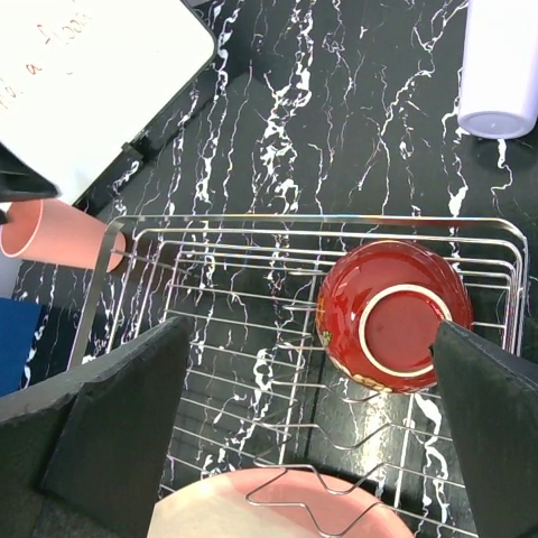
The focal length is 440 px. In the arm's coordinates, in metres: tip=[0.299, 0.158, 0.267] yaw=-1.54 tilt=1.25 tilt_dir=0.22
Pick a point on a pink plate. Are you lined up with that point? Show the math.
Pink plate: at (209, 509)
Going straight down, the gripper lands at: (464, 383)
Gap right in the picture: about -0.182 m
Gap up in the picture: about -0.093 m
Picture right, in the arm's axes = (cos(yaw), sin(yaw)) = (cos(-1.54), sin(-1.54)) = (0.031, -1.000)
Picture up, in the arm's axes = (-sin(yaw), cos(yaw)) = (1.000, 0.031)
Move = gap right * picture right + gap up * picture up = -0.182 * (0.031, -1.000) + (-0.093) * (1.000, 0.031) = (-0.099, 0.179) m
New position = tip + move = (0.299, 0.158) + (-0.099, 0.179) = (0.200, 0.337) m
Length of the move = sqrt((-0.099)^2 + 0.179^2) = 0.205 m
Lined up (within 0.02 m)? 0.205 >= 0.02, so no
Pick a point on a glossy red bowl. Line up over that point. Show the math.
Glossy red bowl: at (386, 299)
Going straight down, the gripper lands at: (464, 383)
Gap right in the picture: about -0.018 m
Gap up in the picture: about 0.044 m
Picture right, in the arm's axes = (cos(yaw), sin(yaw)) = (cos(-1.54), sin(-1.54)) = (0.031, -1.000)
Picture up, in the arm's axes = (-sin(yaw), cos(yaw)) = (1.000, 0.031)
Move = gap right * picture right + gap up * picture up = -0.018 * (0.031, -1.000) + 0.044 * (1.000, 0.031) = (0.043, 0.019) m
New position = tip + move = (0.299, 0.158) + (0.043, 0.019) = (0.342, 0.177) m
Length of the move = sqrt(0.043^2 + 0.019^2) = 0.047 m
Lined up already (within 0.02 m)? 0.047 >= 0.02, so no
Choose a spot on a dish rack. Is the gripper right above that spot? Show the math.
Dish rack: at (263, 402)
Going straight down, the gripper lands at: (464, 383)
Gap right in the picture: about -0.198 m
Gap up in the picture: about -0.010 m
Picture right, in the arm's axes = (cos(yaw), sin(yaw)) = (cos(-1.54), sin(-1.54)) = (0.031, -1.000)
Picture up, in the arm's axes = (-sin(yaw), cos(yaw)) = (1.000, 0.031)
Move = gap right * picture right + gap up * picture up = -0.198 * (0.031, -1.000) + (-0.010) * (1.000, 0.031) = (-0.016, 0.198) m
New position = tip + move = (0.299, 0.158) + (-0.016, 0.198) = (0.283, 0.356) m
Length of the move = sqrt((-0.016)^2 + 0.198^2) = 0.199 m
Lined up (within 0.02 m)? 0.199 >= 0.02, so no
